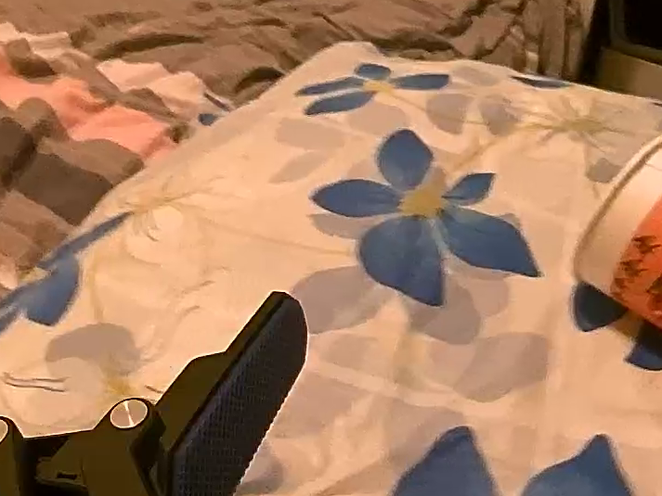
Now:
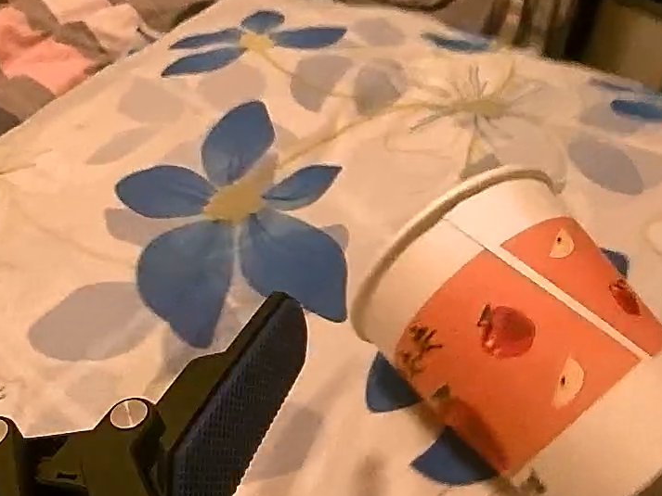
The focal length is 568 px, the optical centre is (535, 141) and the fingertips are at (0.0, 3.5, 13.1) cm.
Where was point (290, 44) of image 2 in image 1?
[409, 87]
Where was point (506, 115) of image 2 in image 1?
[604, 130]
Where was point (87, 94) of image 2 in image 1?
[228, 133]
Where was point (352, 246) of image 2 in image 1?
[526, 226]
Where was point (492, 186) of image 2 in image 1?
out of view
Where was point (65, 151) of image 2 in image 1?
[239, 176]
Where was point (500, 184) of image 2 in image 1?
out of view
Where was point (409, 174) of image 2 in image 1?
[550, 175]
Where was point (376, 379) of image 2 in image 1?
[578, 309]
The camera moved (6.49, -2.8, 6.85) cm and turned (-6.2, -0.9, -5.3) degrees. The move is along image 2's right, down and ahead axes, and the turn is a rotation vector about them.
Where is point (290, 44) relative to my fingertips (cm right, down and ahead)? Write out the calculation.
Match in image 1: (409, 87)
Lens distortion: too large to triangulate
Depth by eye ≈ 28.5 cm
Right of the camera ≈ -13.3 cm
Down from the camera ≈ -5.3 cm
From the fingertips = (right, down, depth) - fingertips = (-13.3, -5.3, 28.5) - (0.0, 3.5, 13.1) = (-13.3, -8.8, 15.4) cm
Would closing now pinch that exact spot? no
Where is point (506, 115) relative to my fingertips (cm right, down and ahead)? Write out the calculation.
Match in image 1: (604, 130)
Lens distortion: small
Without the rotation = (604, 130) rotated by (6.2, 0.9, 5.3) degrees = (617, 75)
Parallax in x = 617 - 506 = 111 px
Pixels from centre = 617 - 535 = 82 px
Depth = (focal length · move right - pixels from centre · move ahead) / parallax = (568 · 6.49 - 82 · 6.85) / 111 = (3686.32 - 561.7) / 111 = 3124.62 / 111 = 28.1 cm
Right of the camera = (x - centre x) · depth / focal length = (506 - 535) · 28.1 / 568 = -1.4 cm
Down from the camera = (y - centre y) · depth / focal length = (115 - 141) · 28.1 / 568 = -1.3 cm
From the fingertips = (right, down, depth) - fingertips = (-1.4, -1.3, 28.1) - (0.0, 3.5, 13.1) = (-1.4, -4.8, 15.0) cm
Would closing now pinch that exact spot? no
